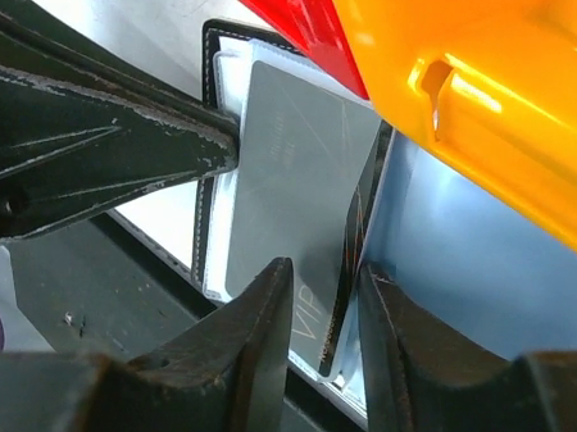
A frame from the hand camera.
### Lateral offset, tool tip to the grey card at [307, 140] (cm)? Just the number. Positive means right.
-0.5

### How far forward, along the gripper's axis, is the grey card from the tips of the jaws (cm)? Just the number.
2.6

